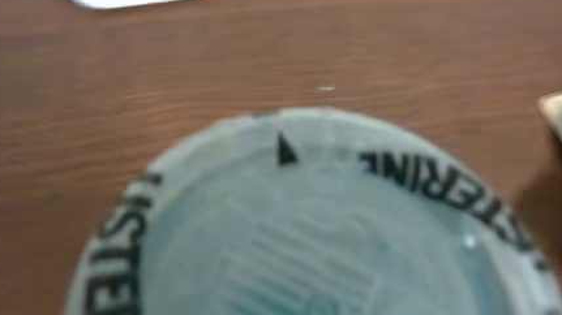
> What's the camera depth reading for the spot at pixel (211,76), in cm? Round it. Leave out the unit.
24
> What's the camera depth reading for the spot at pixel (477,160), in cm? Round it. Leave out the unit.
24
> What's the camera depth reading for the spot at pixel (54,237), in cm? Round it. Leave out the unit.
20
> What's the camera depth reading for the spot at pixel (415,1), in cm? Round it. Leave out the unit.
29
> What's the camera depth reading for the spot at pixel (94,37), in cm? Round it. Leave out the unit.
25
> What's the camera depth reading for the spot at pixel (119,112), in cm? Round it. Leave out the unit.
23
